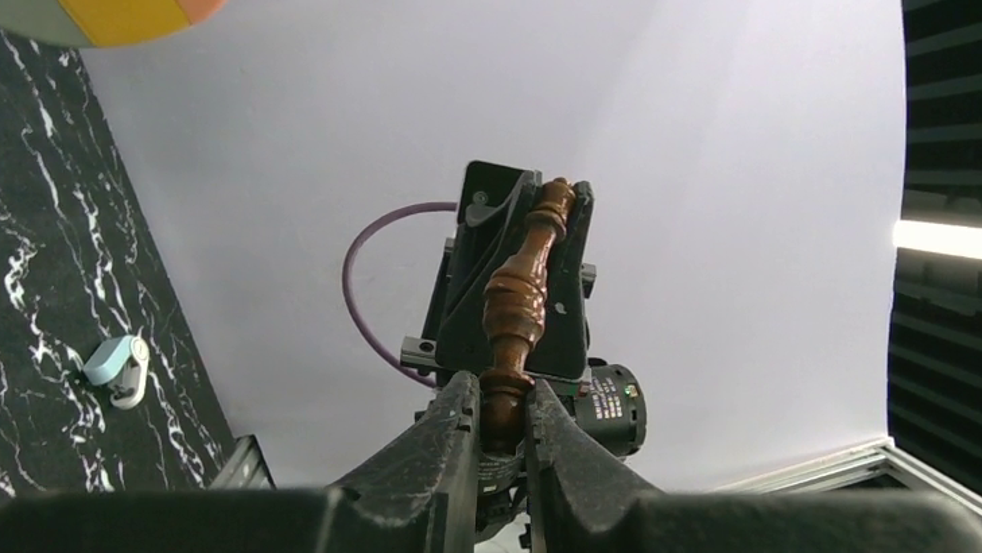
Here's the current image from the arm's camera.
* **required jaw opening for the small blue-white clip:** 2 in.
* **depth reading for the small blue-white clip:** 20 in.
